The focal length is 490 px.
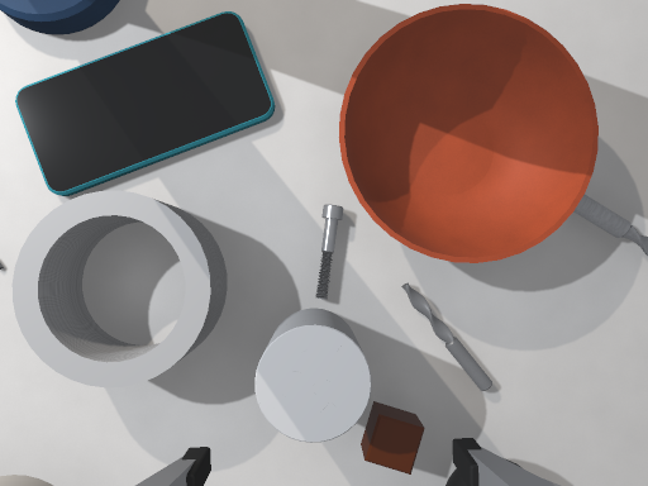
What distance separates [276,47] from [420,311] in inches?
7.39

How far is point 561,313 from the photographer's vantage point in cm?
30.4

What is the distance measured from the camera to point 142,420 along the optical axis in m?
0.297

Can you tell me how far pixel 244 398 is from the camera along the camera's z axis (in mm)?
299

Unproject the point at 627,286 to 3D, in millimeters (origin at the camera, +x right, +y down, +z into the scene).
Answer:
(190, 27, 305)

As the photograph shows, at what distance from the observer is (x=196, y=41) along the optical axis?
29.6cm

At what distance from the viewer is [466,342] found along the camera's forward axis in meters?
0.302

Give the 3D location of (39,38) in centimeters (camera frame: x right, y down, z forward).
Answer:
(-17.7, -12.7, 30.3)

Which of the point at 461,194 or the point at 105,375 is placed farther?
the point at 461,194

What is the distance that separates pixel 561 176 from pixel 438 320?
109mm

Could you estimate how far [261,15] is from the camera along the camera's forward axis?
30.5cm

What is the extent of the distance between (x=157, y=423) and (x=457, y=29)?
0.292m

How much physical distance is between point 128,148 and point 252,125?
0.076 m

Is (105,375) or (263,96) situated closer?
(105,375)

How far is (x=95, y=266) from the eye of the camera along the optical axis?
299 mm

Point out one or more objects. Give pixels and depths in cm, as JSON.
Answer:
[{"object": "bowl", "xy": [468, 133], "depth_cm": 30.2}, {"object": "bolt", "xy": [328, 246], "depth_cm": 29.2}, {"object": "cylinder", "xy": [313, 377], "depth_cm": 22.6}, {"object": "phone", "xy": [144, 104], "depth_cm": 29.4}, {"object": "block", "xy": [391, 438], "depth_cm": 27.3}]

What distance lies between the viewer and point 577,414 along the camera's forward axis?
30.2cm

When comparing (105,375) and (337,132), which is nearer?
(105,375)
